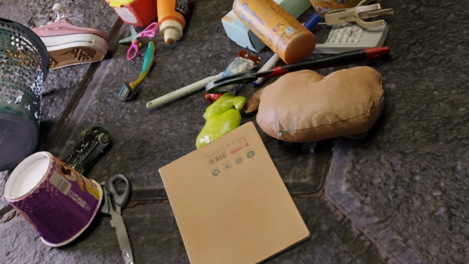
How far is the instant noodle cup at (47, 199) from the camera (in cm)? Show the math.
Edge pixels: (19, 163), (86, 229)
True size across the view ≈ 13.2 cm
Size in the image = √((86 - 19)² + (229 - 163)²) = 94 px
Focal length ≈ 690 px
Depth = focal length × true size / size in the image = 690 × 13.2 / 94 = 96.9 cm
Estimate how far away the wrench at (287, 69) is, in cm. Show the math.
Edge pixels: (206, 87), (390, 49)
True size across the view ≈ 27.3 cm
Size in the image = √((390 - 206)² + (87 - 49)²) = 188 px
Depth = focal length × true size / size in the image = 690 × 27.3 / 188 = 100.2 cm
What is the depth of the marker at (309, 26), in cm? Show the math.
Edge pixels: (319, 14), (253, 85)
True size across the view ≈ 14.8 cm
Size in the image = √((319 - 253)² + (85 - 14)²) = 97 px
Depth = focal length × true size / size in the image = 690 × 14.8 / 97 = 105.3 cm
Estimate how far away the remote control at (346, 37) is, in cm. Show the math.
Edge pixels: (315, 40), (387, 35)
True size across the view ≈ 11.0 cm
Size in the image = √((387 - 315)² + (40 - 35)²) = 72 px
Depth = focal length × true size / size in the image = 690 × 11.0 / 72 = 105.4 cm
